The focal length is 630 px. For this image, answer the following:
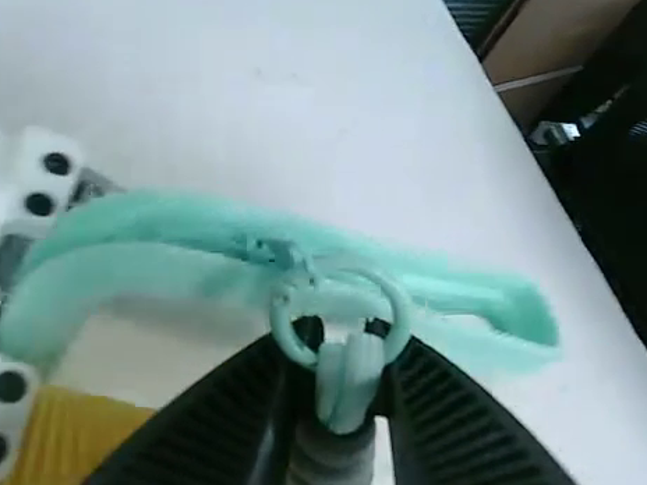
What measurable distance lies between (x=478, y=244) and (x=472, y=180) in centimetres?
5.6

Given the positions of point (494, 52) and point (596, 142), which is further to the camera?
point (494, 52)

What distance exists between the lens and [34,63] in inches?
14.42

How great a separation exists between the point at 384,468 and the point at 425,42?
0.35m

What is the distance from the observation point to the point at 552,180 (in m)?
0.71

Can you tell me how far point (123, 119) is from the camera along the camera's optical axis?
37.5 cm

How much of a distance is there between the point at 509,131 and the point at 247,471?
0.48m

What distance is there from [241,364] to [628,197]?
57.6 cm

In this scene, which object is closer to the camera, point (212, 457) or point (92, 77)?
point (212, 457)

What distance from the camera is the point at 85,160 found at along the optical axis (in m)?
0.35

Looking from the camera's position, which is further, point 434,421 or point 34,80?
point 34,80

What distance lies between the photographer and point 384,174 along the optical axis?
0.44 meters

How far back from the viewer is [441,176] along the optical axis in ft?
1.54

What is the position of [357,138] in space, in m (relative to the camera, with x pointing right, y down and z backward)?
(0.024, -0.075, -0.449)

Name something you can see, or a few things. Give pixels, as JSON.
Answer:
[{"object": "pouch", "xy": [179, 244]}]

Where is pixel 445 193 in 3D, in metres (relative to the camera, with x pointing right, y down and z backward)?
(0.091, -0.037, -0.461)

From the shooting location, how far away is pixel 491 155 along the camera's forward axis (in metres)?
0.50

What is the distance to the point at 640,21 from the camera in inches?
51.70
